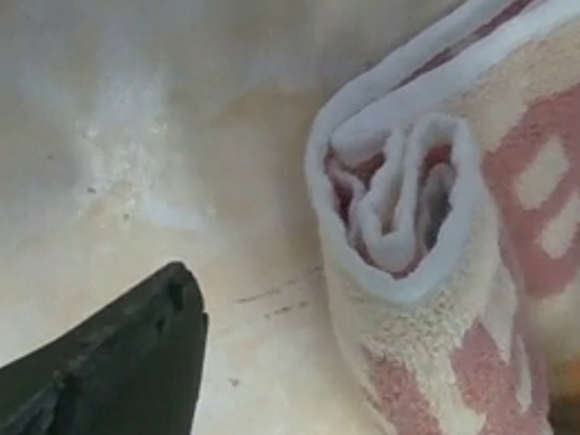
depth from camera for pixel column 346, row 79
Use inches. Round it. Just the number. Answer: 7
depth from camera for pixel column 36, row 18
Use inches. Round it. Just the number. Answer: 6
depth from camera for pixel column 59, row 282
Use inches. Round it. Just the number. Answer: 7
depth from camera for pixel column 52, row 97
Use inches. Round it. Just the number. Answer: 6
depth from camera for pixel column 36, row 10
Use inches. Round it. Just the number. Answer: 6
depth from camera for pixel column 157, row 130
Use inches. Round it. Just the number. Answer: 7
